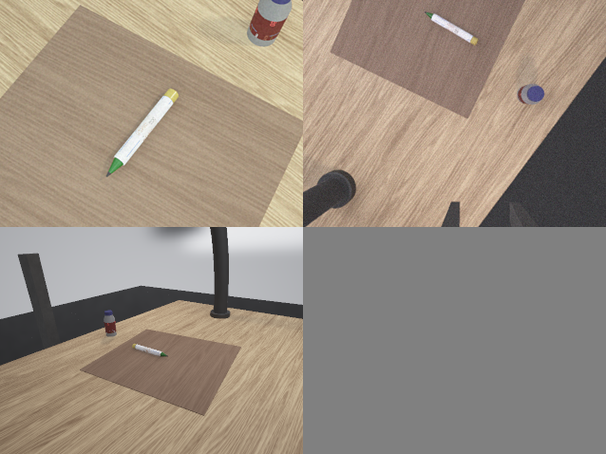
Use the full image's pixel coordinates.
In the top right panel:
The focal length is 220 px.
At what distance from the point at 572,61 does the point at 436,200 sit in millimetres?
459

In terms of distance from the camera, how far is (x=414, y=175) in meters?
0.544

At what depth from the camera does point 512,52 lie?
49.6cm

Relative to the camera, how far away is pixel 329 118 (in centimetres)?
56.2

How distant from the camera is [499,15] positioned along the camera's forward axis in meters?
0.492

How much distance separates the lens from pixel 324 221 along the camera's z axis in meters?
0.582

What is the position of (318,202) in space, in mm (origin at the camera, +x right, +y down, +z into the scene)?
(-271, 178, 459)

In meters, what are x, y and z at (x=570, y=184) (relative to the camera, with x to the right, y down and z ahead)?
(0.738, 0.454, 1.361)

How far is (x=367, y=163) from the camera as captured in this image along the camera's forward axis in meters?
0.557

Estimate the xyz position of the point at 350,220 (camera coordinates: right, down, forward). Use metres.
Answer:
(-0.260, 0.270, 0.573)

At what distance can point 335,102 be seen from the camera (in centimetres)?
55.7

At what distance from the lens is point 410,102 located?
53.3 cm

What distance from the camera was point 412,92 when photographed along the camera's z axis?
53.1 cm
